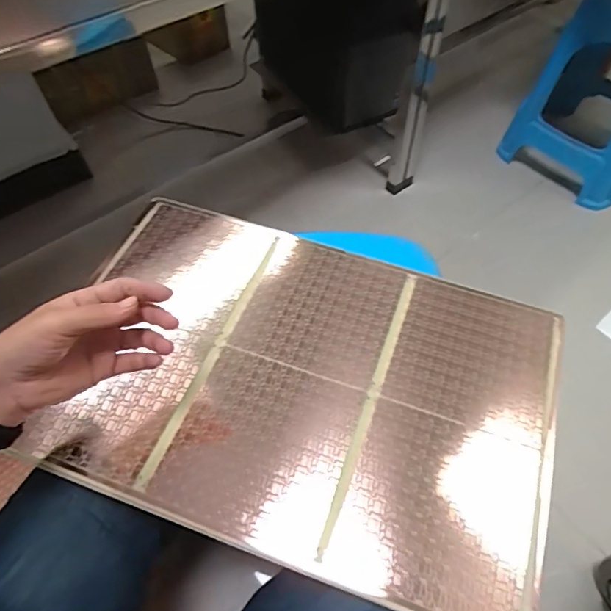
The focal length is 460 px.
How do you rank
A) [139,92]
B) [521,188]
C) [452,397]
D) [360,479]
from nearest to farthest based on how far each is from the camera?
[360,479] < [452,397] < [521,188] < [139,92]

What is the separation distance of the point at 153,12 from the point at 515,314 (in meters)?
0.575

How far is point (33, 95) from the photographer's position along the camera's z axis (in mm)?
1032

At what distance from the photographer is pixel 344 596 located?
37.1cm

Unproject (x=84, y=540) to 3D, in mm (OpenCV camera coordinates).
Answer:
(-209, 224, 439)

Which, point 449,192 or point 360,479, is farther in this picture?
point 449,192

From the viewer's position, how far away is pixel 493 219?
4.339ft

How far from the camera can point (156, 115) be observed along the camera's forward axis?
1.441m

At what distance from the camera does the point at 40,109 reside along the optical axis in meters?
1.067

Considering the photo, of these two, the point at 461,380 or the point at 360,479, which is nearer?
the point at 360,479

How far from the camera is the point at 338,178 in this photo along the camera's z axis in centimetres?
130.0

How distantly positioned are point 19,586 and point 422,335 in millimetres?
453

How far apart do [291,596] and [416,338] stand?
0.907ft

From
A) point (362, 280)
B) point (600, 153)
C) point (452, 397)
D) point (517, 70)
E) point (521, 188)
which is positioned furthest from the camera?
point (517, 70)

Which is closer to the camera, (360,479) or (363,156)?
(360,479)

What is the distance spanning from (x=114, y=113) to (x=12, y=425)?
135.4 centimetres

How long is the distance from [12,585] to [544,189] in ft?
4.650

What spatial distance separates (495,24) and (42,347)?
6.238ft

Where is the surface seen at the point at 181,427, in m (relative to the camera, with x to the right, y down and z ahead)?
(-0.118, 0.118, 0.442)

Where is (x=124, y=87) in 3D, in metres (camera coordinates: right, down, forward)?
(-0.533, -0.645, 1.420)

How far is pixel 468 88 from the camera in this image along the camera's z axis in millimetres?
1533

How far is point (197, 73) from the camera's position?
61.24 inches

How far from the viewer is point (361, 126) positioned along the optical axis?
4.039 feet
